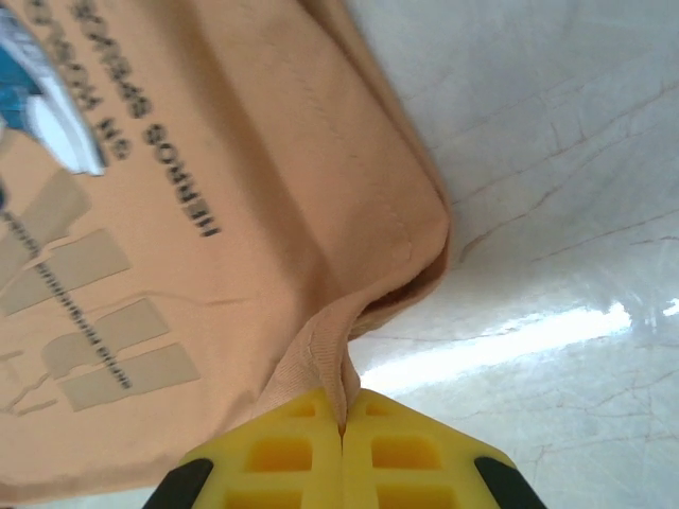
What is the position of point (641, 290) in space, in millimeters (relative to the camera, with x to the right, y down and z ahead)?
(68, 8, 92)

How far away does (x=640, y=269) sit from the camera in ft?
0.30

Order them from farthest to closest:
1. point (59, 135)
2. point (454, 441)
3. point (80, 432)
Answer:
point (80, 432) > point (59, 135) > point (454, 441)

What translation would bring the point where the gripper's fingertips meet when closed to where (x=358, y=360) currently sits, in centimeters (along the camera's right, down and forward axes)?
(0.6, -0.3, 3.7)

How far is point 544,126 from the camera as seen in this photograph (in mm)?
87

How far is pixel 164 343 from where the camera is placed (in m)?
0.16

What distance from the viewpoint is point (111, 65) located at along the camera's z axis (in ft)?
0.39

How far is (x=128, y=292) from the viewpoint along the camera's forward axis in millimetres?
155

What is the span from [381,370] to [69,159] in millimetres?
125

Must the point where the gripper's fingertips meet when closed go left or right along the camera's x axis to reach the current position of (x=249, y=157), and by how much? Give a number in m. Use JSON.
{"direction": "left", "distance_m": 0.025}

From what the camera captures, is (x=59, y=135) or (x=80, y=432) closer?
(x=59, y=135)

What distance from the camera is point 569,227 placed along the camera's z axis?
0.304 feet

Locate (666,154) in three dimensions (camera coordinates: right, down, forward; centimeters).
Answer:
(6.5, -2.0, 8.1)

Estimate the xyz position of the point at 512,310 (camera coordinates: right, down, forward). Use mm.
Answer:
(45, 14, 105)

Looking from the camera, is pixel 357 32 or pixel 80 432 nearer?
pixel 357 32

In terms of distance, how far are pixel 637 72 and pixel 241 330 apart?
12.4 cm

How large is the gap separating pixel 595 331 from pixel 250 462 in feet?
0.28

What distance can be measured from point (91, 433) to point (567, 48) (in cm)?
24.4

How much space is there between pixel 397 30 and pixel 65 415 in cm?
23.0

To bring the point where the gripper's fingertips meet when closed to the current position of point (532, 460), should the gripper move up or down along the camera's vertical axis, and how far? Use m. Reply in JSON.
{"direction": "down", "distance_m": 0.024}

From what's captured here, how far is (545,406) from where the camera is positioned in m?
0.11

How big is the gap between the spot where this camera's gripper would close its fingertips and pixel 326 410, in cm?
1.5

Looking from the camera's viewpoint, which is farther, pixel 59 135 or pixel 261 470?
pixel 59 135

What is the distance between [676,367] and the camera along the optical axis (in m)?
0.10

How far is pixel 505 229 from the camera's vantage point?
0.10 m

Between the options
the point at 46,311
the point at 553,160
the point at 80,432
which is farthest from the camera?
the point at 80,432

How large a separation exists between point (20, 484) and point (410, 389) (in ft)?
0.86
